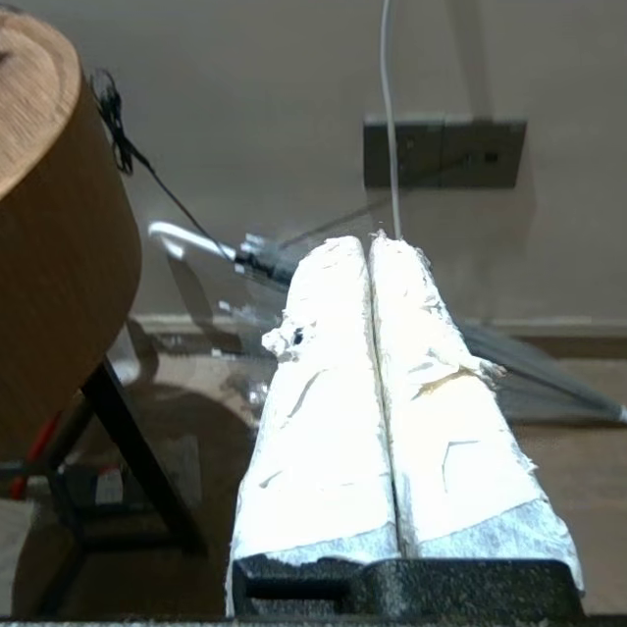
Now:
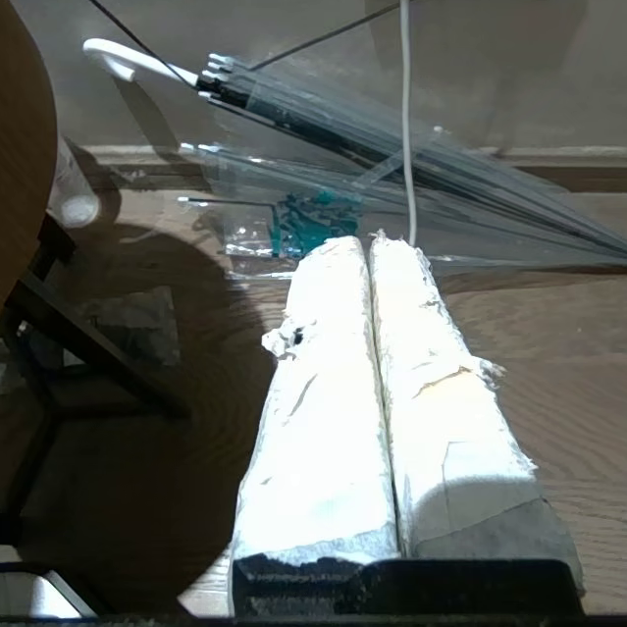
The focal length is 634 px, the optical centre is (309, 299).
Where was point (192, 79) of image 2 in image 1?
[232, 255]
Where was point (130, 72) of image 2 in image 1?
[181, 251]
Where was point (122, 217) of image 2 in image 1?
[158, 378]
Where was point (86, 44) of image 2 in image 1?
[152, 227]
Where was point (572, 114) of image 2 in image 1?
[540, 288]
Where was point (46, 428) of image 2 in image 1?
[72, 561]
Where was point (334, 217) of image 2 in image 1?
hidden
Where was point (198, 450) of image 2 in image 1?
[213, 587]
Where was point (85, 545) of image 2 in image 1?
out of view
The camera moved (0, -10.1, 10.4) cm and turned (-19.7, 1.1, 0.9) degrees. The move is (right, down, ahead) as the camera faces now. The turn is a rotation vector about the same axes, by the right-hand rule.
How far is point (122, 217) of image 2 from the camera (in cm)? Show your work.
In image 1: (158, 378)
Lens distortion: small
Without the rotation = (158, 378) rotated by (19.7, -1.1, -0.9) degrees = (142, 160)
Parallax in y = 160 - 217 = -57 px
Pixels from centre = 160 - 299 = -139 px
Depth = (focal length * move down - pixels from centre * move ahead) / parallax = (634 * (-10.1) - (-139) * 10.4) / (-57) = (-6403.4 - (-1445.6)) / (-57) = -4957.8 / (-57) = 87.0 cm
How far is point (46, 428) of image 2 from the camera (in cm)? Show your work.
In image 1: (72, 561)
Lens distortion: small
Without the rotation = (72, 561) rotated by (19.7, -1.1, -0.9) degrees = (79, 334)
Parallax in y = 334 - 428 = -94 px
Pixels from centre = 334 - 299 = 35 px
Depth = (focal length * move down - pixels from centre * move ahead) / parallax = (634 * (-10.1) - 35 * 10.4) / (-94) = (-6403.4 - 364) / (-94) = -6767.4 / (-94) = 72.0 cm
